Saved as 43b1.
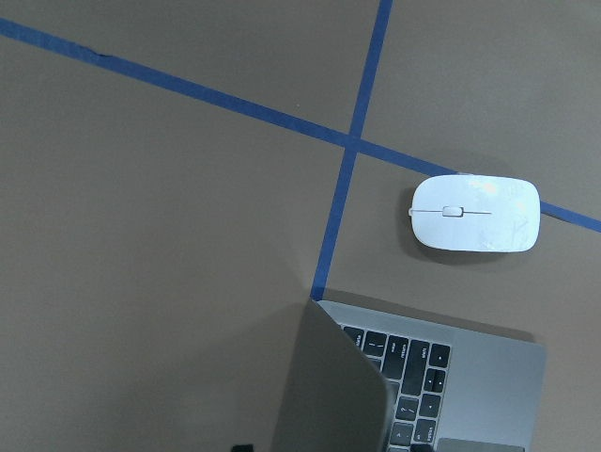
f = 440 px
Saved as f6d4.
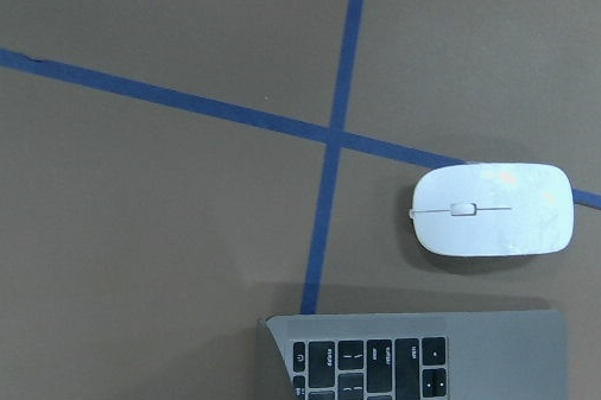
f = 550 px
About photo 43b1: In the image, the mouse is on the right.
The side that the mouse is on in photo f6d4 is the right.
